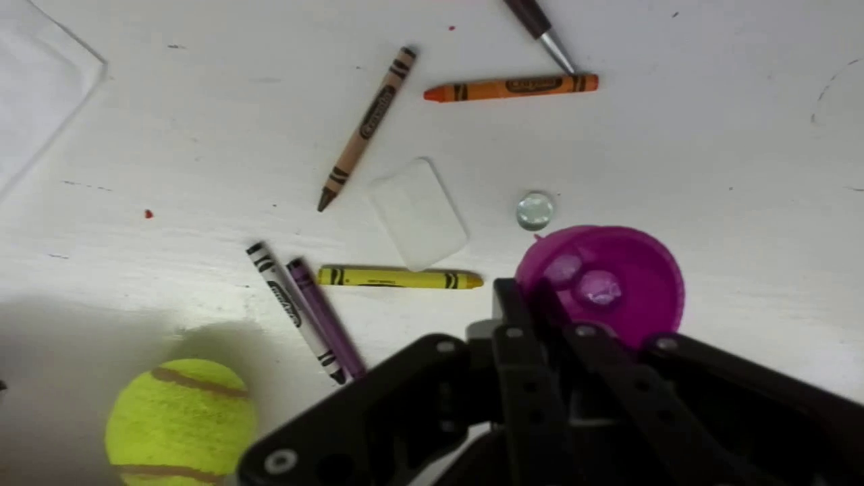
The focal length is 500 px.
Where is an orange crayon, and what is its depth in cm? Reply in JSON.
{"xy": [556, 85], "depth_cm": 25.4}
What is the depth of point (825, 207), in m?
0.288
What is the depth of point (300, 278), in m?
0.260
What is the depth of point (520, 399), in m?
0.094
